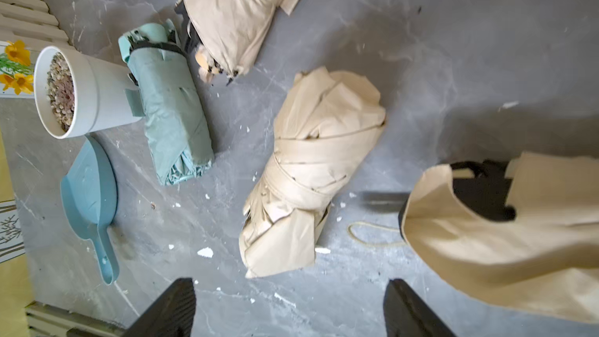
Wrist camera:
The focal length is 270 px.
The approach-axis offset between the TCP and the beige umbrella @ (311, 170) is 10 cm.
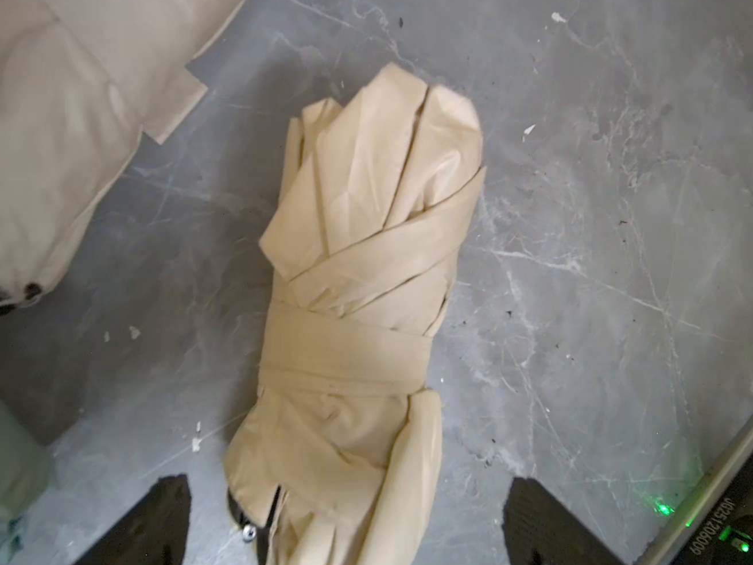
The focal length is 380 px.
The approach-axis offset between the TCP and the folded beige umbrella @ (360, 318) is 4 cm.
